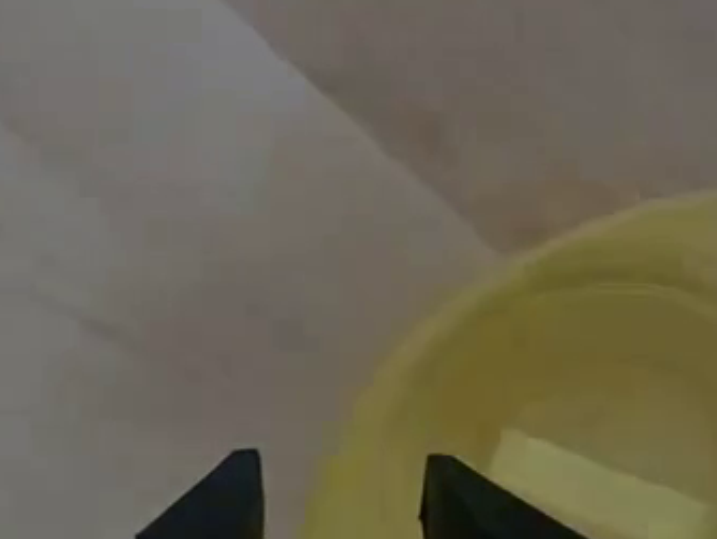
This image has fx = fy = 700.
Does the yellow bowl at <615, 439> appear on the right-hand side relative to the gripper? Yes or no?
Yes.
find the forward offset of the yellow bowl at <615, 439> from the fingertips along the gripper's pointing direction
0.028 meters.
